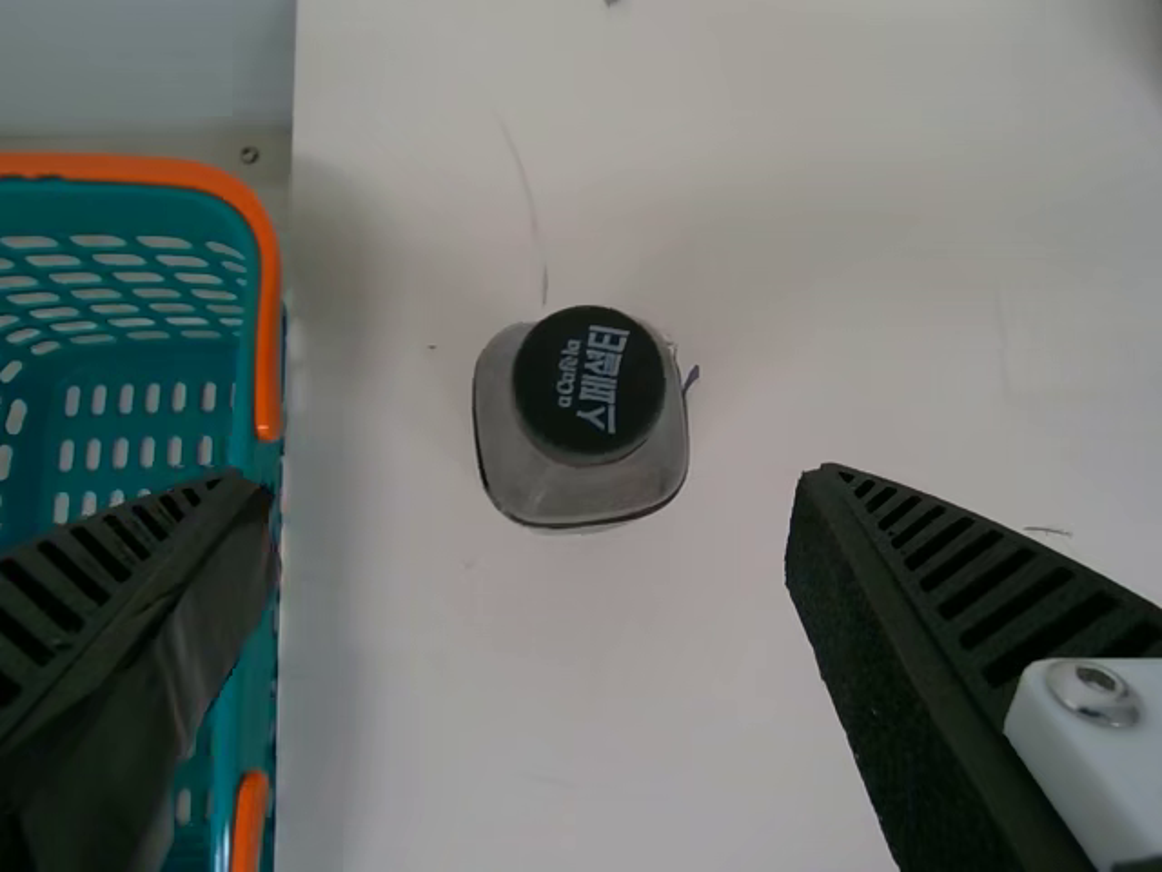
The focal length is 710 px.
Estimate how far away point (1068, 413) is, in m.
0.359
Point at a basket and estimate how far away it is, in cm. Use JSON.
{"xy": [142, 309], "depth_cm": 42.3}
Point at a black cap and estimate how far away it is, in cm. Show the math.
Position in the image: (587, 371)
Endpoints: (578, 307), (601, 461)
Span in pixels = √((601 - 578)² + (461 - 307)²) = 156 px
Physical span ≈ 4.0 cm
Distance from the camera = focal length · physical span / span in pixels = 710 · 4.0 / 156 = 18.2 cm
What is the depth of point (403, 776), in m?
0.311
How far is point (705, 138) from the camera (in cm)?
37.6
